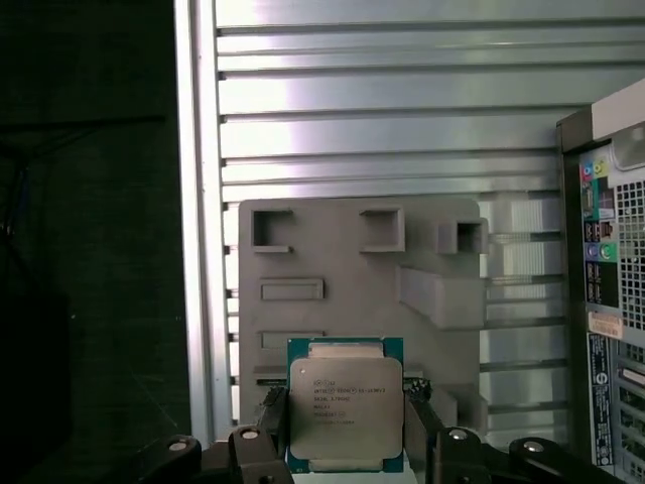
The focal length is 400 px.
Prompt: What depth would a depth sensor at the camera report for the grey fixture near column 352, row 262?
Response: The grey fixture near column 352, row 262 sits about 14.2 inches away.

Prompt: Estimate depth: the point at column 305, row 190.
Response: Close to 14.4 inches.

Prompt: Depth-wise, how much farther is the point at column 85, row 73 than the point at column 255, row 363?
Response: The point at column 85, row 73 is farther by 32.5 inches.

Prompt: So how far is the point at column 506, row 185 from the grey fixture near column 352, row 262?
Response: I get 6.4 inches.

Prompt: Tell me the depth offset from the cpu near column 346, row 409 to the slatted metal table near column 404, row 100.
Response: 8.5 inches more distance.

